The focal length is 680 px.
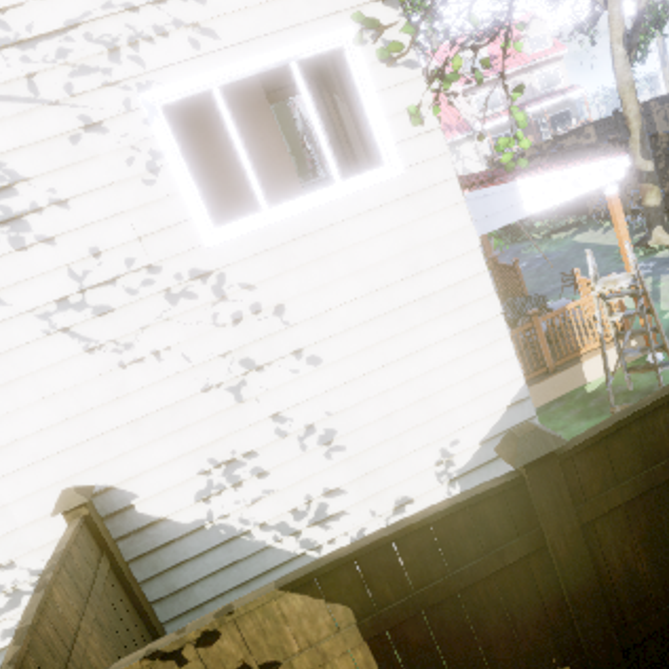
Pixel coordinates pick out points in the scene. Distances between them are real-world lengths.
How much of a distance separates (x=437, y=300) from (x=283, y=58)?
2.69 meters

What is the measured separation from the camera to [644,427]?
4.02 meters

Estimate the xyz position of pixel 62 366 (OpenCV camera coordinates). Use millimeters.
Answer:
(-2346, 285, 6417)

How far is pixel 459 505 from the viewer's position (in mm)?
3884

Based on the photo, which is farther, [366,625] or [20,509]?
[20,509]

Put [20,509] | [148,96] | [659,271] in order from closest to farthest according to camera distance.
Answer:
[148,96], [20,509], [659,271]

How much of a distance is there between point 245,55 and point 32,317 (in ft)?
9.67

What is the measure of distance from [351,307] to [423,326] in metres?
0.78

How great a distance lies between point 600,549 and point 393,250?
3.57 meters

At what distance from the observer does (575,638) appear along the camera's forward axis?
4207 mm

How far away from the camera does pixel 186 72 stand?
20.1 ft

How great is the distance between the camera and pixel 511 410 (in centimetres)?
721

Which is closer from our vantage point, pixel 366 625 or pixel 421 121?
pixel 366 625

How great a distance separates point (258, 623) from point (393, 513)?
3.55 metres

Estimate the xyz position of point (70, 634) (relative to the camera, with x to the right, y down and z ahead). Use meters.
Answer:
(-1.82, 2.14, 5.12)

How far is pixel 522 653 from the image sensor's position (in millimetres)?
4198

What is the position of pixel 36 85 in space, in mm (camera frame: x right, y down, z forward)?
(-2378, -2043, 5994)

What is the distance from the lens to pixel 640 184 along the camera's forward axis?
14957mm

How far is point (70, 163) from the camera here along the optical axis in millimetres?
6123

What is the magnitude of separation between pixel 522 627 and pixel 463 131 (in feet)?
152

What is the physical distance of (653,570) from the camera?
166 inches

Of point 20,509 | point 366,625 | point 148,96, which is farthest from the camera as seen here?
point 20,509

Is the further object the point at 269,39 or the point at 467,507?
the point at 269,39
